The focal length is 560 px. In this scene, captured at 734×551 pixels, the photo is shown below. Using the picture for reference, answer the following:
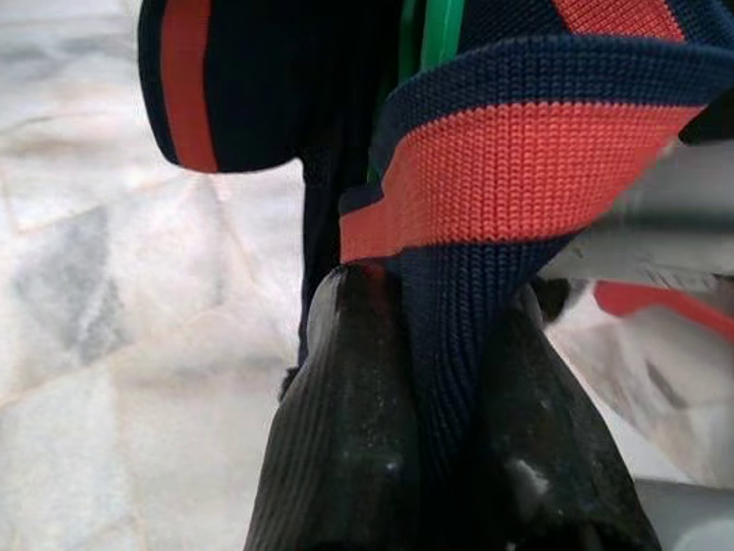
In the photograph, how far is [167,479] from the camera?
0.798 meters

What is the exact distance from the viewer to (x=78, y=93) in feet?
3.213

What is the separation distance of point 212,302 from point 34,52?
0.587 meters

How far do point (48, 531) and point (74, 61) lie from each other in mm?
781

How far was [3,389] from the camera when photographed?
0.817m

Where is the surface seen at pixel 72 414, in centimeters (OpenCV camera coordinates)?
(-42.9, 20.2, 81.5)

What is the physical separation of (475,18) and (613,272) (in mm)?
393

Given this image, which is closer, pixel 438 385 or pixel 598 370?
pixel 438 385

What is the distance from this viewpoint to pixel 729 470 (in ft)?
2.973

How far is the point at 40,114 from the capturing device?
0.959m

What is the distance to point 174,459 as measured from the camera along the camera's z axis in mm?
808

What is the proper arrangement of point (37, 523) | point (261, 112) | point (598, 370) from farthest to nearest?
point (598, 370) > point (37, 523) > point (261, 112)

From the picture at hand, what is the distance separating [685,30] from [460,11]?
1.12 inches

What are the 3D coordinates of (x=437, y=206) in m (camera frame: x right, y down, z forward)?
(0.008, -0.008, 0.062)

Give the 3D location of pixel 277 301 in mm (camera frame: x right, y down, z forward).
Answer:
(-143, 41, 897)

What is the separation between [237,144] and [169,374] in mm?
750

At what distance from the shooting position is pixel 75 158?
94.1cm

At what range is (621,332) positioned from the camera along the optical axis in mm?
970

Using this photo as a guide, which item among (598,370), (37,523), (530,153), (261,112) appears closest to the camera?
(530,153)

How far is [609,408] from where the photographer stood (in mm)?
921

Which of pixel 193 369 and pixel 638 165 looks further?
pixel 193 369

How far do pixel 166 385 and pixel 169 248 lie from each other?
0.731 feet

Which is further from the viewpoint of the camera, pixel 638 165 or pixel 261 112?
pixel 261 112
